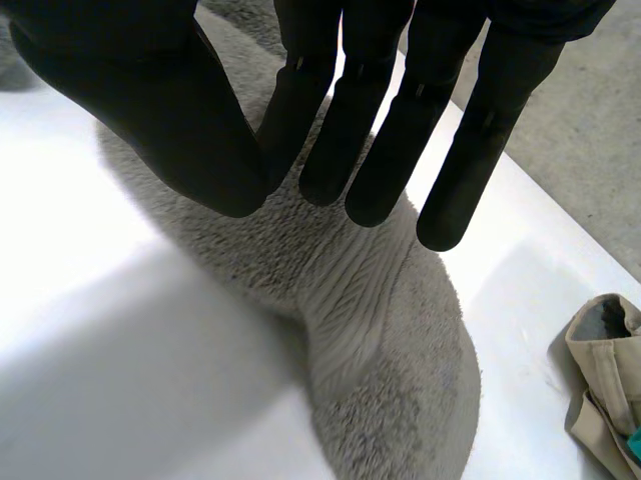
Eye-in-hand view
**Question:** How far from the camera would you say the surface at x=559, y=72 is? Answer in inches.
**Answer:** Around 21.4 in

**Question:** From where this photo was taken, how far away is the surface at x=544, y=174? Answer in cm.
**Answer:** Around 60.3 cm

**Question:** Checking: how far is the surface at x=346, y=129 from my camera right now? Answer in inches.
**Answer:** Around 5.2 in

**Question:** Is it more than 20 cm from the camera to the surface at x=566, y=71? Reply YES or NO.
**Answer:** YES

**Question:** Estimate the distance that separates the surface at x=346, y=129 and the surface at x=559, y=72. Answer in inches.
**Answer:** Around 22.0 in

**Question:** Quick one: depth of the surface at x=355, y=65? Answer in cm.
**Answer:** Around 13.0 cm

